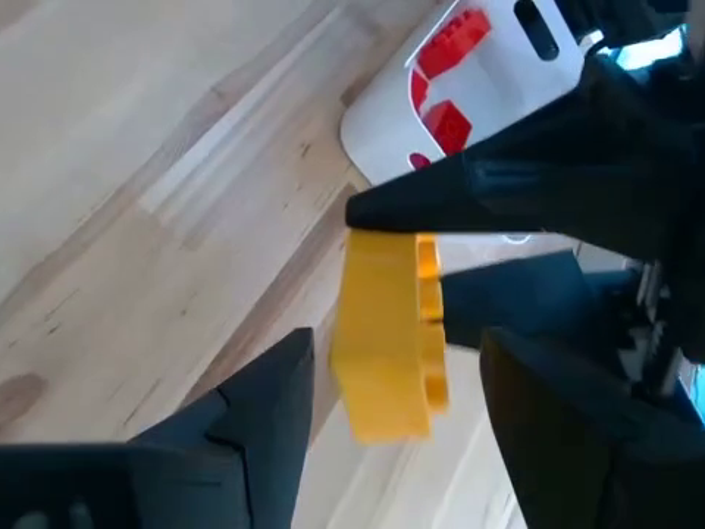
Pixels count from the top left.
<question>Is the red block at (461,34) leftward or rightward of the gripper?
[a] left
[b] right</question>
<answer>b</answer>
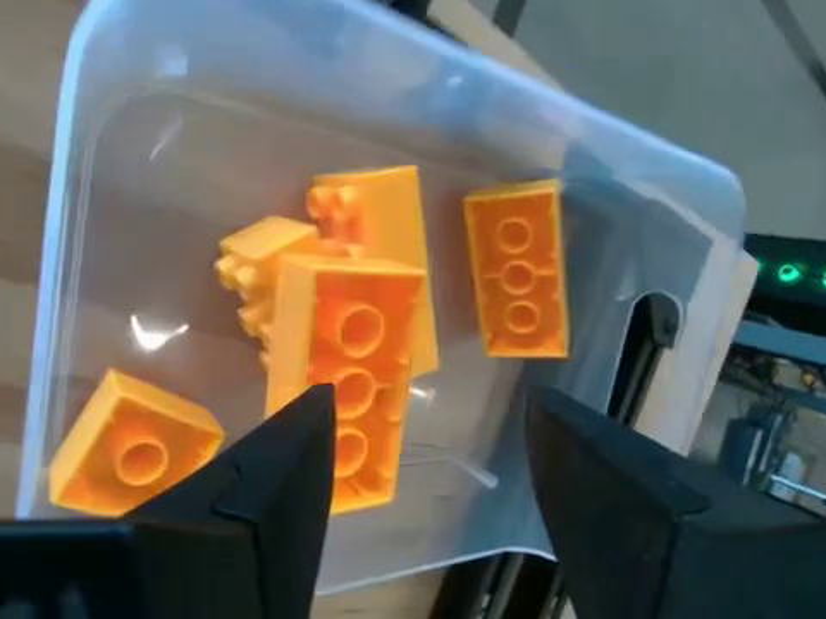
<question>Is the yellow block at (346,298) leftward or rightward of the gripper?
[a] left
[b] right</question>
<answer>a</answer>
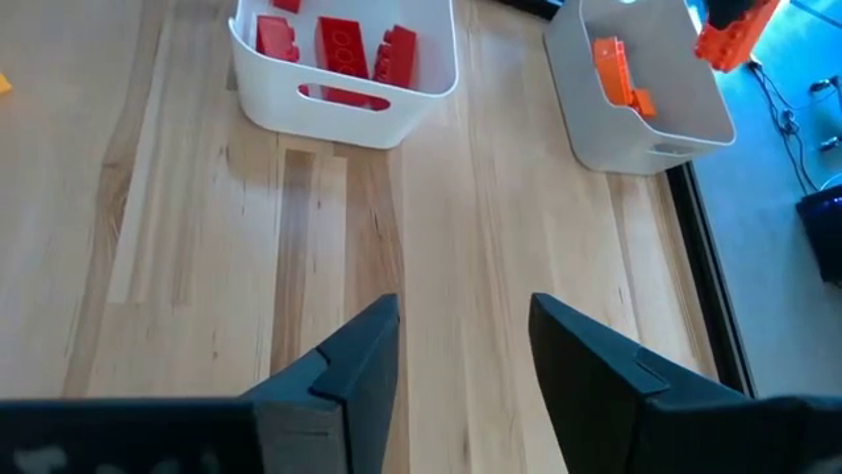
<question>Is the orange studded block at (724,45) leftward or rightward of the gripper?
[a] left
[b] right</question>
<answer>b</answer>
